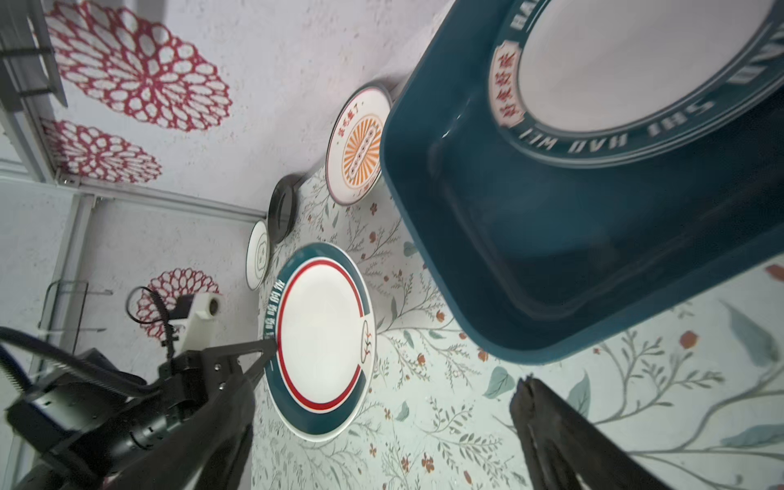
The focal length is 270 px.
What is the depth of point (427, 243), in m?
0.23
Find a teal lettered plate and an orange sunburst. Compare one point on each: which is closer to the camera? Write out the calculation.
Teal lettered plate: pixel (319, 322), depth ≈ 29.2 cm
Orange sunburst: pixel (360, 154), depth ≈ 44.0 cm
Comparison: 29.2 < 44.0
Answer: teal lettered plate
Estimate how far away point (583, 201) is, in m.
0.21
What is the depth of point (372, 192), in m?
0.41
